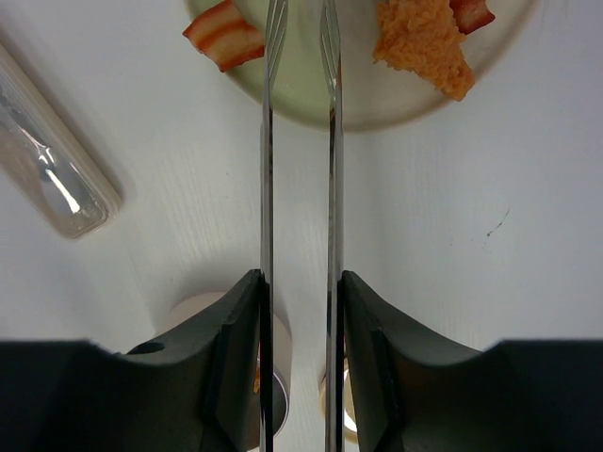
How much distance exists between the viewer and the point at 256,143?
0.25m

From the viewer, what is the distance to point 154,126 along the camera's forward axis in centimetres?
24.8

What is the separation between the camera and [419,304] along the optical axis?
299mm

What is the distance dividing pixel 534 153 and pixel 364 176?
0.12 metres

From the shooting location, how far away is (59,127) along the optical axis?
24.0 centimetres

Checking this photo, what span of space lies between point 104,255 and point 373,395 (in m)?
0.27

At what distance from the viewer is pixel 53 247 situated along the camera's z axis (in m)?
0.29

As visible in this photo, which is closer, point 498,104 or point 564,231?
point 498,104

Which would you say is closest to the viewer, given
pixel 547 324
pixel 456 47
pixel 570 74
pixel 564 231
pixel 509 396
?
pixel 509 396

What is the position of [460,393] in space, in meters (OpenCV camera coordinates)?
(0.018, 0.019, 0.043)

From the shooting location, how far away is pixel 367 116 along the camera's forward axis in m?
0.23

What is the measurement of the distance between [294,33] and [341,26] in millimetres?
28

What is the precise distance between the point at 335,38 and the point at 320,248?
0.468 feet

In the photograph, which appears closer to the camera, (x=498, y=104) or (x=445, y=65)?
(x=445, y=65)

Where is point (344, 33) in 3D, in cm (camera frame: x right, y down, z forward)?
(2.3, -11.7, 21.8)

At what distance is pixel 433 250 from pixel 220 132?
0.582 feet

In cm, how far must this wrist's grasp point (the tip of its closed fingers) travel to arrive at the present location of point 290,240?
13.1

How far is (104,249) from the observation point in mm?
287

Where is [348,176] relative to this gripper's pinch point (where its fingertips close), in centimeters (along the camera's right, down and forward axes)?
(3.2, -5.7, 10.8)

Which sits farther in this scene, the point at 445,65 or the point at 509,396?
the point at 445,65

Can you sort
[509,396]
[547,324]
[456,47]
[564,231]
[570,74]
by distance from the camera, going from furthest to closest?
1. [547,324]
2. [564,231]
3. [570,74]
4. [456,47]
5. [509,396]

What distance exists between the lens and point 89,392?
0.04 m

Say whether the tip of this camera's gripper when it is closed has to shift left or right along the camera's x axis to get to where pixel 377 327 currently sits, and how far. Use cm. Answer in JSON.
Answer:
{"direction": "right", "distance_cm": 1.9}

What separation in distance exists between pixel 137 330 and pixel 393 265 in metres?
0.23

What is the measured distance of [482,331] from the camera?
308 millimetres

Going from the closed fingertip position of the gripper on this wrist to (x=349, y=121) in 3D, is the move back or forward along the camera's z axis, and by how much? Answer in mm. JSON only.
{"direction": "forward", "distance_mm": 87}

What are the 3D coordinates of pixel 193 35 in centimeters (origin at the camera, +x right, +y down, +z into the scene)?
(-6.2, -10.9, 20.4)
